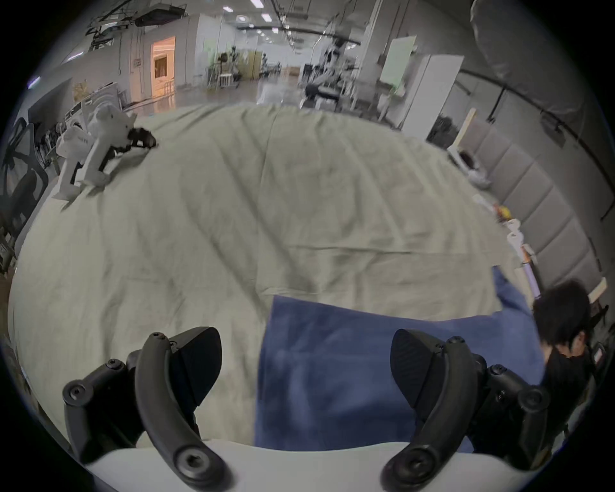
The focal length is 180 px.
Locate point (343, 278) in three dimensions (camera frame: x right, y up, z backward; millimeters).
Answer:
(38, -33, -189)

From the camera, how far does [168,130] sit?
36.6 centimetres

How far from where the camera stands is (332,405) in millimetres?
107

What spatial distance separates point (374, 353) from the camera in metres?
0.141

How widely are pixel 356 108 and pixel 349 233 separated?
174.46 inches

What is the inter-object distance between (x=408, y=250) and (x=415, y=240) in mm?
32

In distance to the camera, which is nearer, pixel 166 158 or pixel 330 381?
pixel 330 381

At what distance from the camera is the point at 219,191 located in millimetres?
234

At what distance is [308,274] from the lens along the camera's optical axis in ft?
0.605

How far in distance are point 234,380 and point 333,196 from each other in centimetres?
26.2

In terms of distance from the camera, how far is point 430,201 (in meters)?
0.342

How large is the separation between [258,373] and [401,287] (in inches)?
6.99

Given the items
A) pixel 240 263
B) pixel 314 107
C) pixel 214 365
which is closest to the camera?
pixel 214 365

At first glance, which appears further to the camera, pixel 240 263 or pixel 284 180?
pixel 284 180

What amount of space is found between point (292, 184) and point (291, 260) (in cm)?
13.6

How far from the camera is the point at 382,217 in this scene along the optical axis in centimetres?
26.5

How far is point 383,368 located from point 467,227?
40.9cm

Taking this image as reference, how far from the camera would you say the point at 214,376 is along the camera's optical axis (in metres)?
0.073

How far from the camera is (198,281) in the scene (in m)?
0.156

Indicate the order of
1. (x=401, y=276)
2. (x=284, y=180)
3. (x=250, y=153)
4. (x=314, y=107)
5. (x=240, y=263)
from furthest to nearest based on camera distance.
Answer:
1. (x=314, y=107)
2. (x=250, y=153)
3. (x=284, y=180)
4. (x=401, y=276)
5. (x=240, y=263)

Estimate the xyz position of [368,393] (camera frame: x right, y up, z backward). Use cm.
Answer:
(5.2, -12.5, -11.7)

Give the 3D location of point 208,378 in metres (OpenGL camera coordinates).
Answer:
(-0.050, -0.067, -0.068)

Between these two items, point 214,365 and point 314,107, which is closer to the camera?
point 214,365
